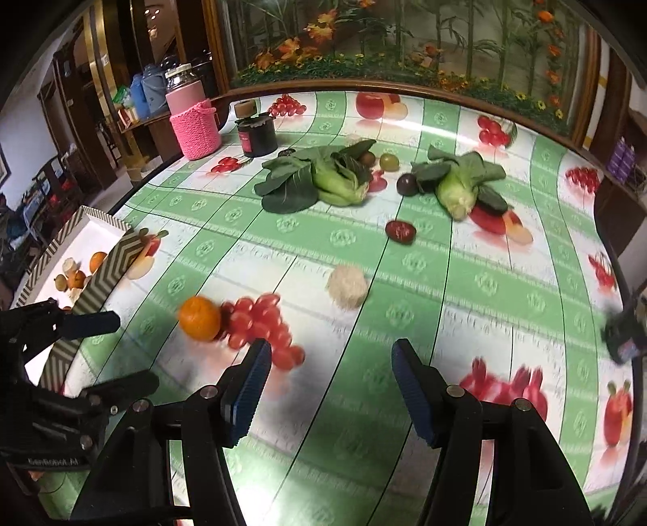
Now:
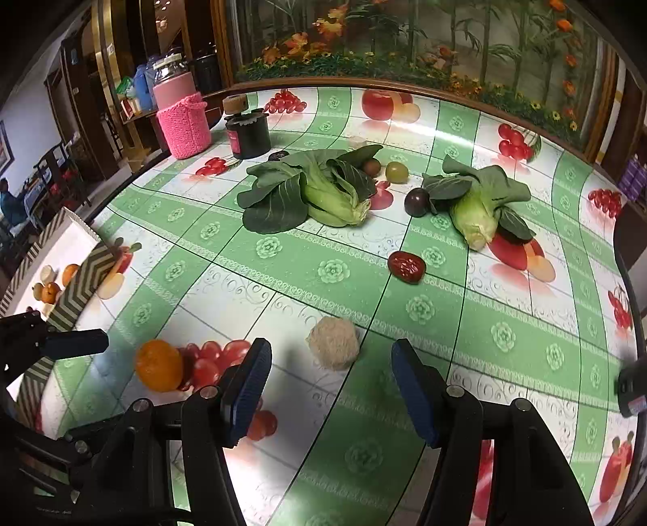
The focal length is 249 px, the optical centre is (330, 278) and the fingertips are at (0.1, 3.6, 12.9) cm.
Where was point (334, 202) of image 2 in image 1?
[340, 185]
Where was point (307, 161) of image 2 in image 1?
[314, 155]
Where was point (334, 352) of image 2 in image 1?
[349, 289]
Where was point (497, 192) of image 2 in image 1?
[474, 172]
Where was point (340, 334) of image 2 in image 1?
[352, 277]
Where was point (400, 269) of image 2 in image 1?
[395, 233]
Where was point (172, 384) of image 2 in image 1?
[210, 333]
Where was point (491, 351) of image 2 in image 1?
[476, 294]
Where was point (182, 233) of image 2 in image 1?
[208, 219]
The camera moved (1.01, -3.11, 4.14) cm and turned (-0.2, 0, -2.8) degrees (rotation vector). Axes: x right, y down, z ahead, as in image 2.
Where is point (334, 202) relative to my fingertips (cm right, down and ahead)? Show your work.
Same point in image 1: (340, 185)
Lens distortion: too large to triangulate
Estimated depth ≈ 19.1 cm
Right of the camera ≈ 0.3 cm
Down from the camera ≈ -6.0 cm
From the fingertips = (right, down, depth) − fingertips = (0.3, -6.0, 19.1) − (0.1, 3.6, 12.9) = (0.2, -9.6, 6.2) cm
If I closed now, would that point be between the fingertips? no
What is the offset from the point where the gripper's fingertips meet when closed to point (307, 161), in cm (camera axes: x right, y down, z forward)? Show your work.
Same point in image 1: (314, 155)
Lens distortion: small
With the camera's turn undone = (314, 155) rotated by (0.2, 0, 2.8) degrees = (320, 153)
Disparity in x = 320 − 307 = 13 px
Pixels from centre = 320 − 330 = -10 px
Depth = (focal length × move right − pixels from centre × move ahead) ÷ disparity = (249 × 1.01 − (-10) × 4.14) ÷ 13 = (251.49 − (-41.4)) ÷ 13 = 292.89 ÷ 13 = 22.5 cm
Right of the camera ≈ -2.2 cm
Down from the camera ≈ -11.5 cm
From the fingertips = (right, down, depth) − fingertips = (-2.2, -11.5, 22.5) − (0.1, 3.6, 12.9) = (-2.3, -15.1, 9.6) cm
If I closed now, would that point be between the fingertips? no
